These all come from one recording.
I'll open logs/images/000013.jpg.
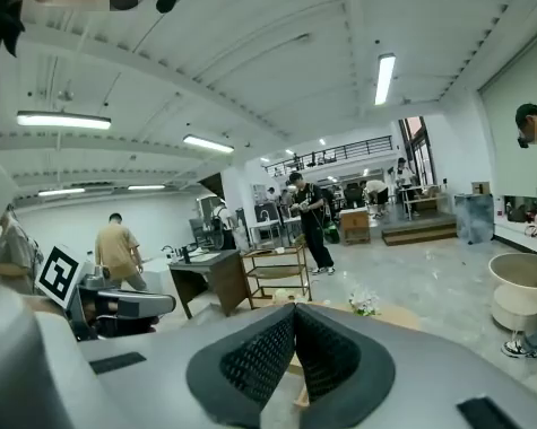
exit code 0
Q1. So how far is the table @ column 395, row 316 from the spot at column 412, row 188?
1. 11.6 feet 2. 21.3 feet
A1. 1

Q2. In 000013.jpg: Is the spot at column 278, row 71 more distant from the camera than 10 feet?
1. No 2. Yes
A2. 1

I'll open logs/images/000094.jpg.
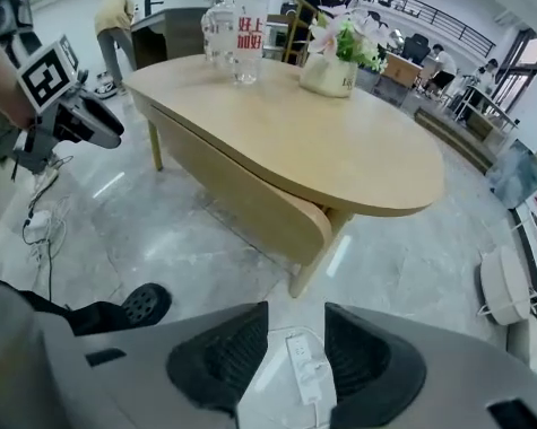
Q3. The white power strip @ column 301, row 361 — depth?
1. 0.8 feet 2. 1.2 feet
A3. 2

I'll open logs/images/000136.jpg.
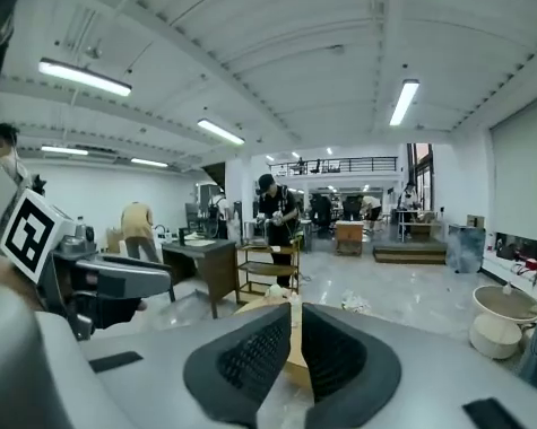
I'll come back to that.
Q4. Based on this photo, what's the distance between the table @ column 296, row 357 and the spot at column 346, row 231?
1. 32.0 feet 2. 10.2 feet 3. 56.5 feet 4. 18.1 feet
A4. 2

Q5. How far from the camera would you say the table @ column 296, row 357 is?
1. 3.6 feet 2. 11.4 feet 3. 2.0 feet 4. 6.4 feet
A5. 3

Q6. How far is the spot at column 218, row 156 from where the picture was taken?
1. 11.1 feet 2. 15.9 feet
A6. 2

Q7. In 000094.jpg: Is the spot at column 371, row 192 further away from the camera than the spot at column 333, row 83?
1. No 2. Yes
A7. 1

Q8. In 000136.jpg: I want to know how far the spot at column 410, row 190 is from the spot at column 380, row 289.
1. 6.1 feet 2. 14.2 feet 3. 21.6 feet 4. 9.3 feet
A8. 4

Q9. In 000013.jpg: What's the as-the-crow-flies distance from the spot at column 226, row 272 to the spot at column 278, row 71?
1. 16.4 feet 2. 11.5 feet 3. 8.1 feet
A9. 3

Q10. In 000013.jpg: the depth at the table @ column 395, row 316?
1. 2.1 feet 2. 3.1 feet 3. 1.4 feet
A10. 1

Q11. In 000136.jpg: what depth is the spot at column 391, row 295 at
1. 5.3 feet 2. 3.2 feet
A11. 1

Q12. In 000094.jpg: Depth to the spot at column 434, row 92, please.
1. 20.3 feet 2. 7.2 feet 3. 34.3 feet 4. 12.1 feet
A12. 2

